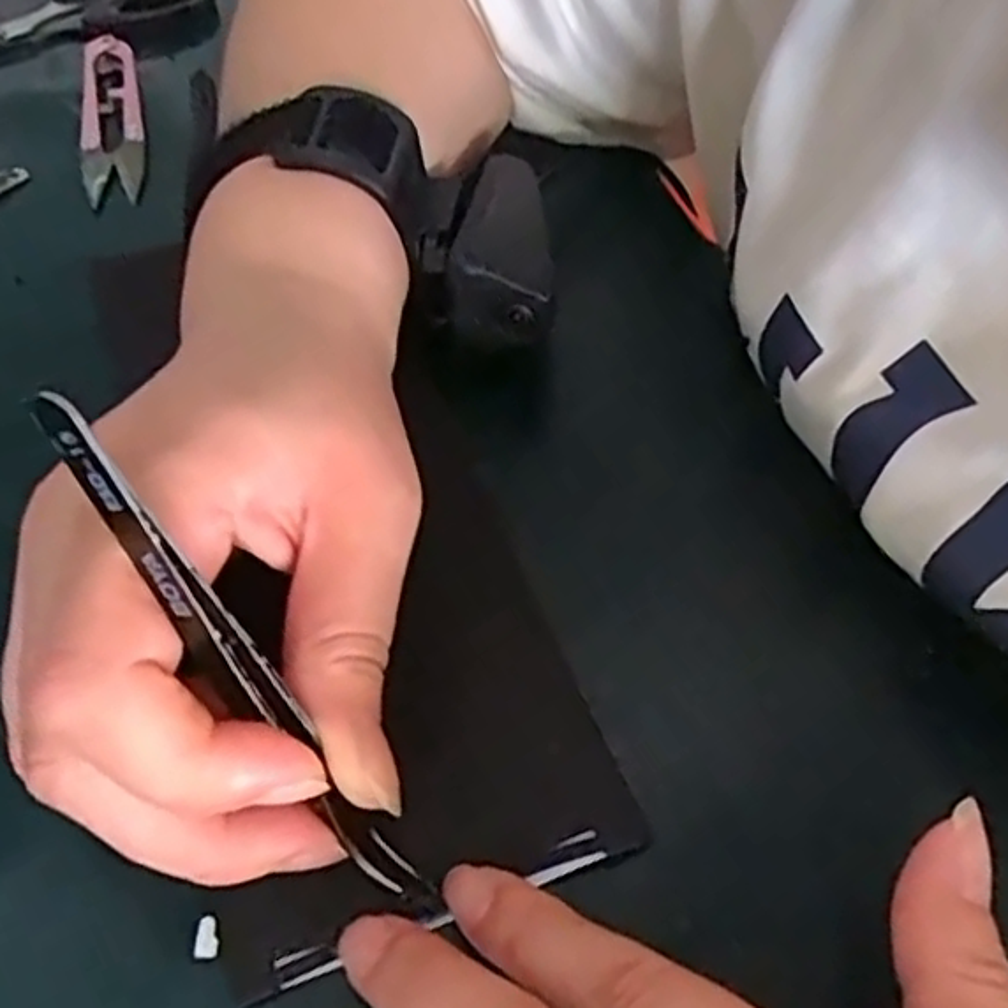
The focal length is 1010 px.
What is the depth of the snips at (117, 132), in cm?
38.3
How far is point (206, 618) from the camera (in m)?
0.168
